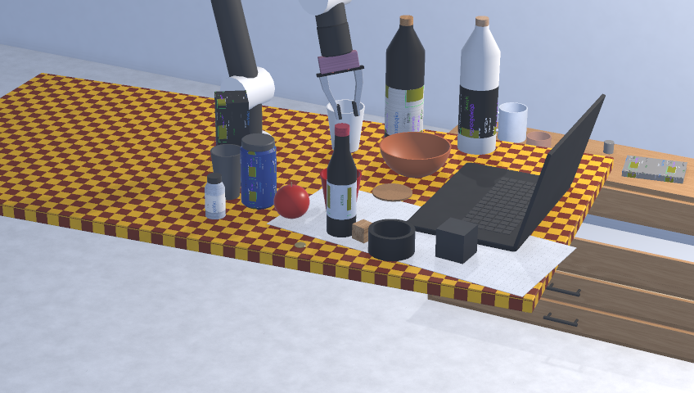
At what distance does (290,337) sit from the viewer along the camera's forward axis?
15.006ft

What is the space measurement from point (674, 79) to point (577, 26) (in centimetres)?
40.5

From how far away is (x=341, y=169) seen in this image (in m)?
3.06

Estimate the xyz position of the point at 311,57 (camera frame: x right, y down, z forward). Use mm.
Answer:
(-144, -561, 6236)

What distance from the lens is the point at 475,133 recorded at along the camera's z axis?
349.1 centimetres

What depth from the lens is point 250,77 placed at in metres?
3.42

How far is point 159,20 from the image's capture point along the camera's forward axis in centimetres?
651.1

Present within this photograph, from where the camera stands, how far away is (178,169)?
3.42 meters

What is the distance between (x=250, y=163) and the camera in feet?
10.46

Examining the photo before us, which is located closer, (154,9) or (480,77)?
(480,77)

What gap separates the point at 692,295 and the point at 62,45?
11.266ft

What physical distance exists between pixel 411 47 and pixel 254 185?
0.50m

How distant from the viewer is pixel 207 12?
638.4 cm

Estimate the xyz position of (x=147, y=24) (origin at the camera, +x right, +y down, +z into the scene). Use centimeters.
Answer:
(-84.6, -72.8, 654.6)

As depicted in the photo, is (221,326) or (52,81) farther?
(221,326)

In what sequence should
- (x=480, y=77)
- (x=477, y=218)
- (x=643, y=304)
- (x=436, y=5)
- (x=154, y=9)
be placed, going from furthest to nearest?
1. (x=154, y=9)
2. (x=436, y=5)
3. (x=643, y=304)
4. (x=480, y=77)
5. (x=477, y=218)

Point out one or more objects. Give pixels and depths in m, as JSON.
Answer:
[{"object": "block", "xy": [456, 240], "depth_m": 3.001}, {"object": "bowl", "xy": [415, 153], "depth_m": 3.465}]

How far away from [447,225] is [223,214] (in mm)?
483
